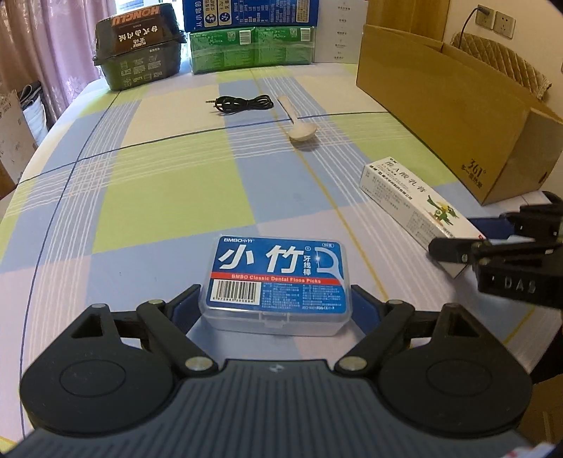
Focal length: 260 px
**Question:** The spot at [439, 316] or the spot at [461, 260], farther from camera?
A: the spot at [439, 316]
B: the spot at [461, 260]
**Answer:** B

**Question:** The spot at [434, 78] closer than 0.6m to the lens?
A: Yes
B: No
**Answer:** A

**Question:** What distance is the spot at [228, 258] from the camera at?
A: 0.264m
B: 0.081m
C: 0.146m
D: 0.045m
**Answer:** C

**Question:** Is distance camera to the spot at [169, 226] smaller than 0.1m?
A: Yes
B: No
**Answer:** B

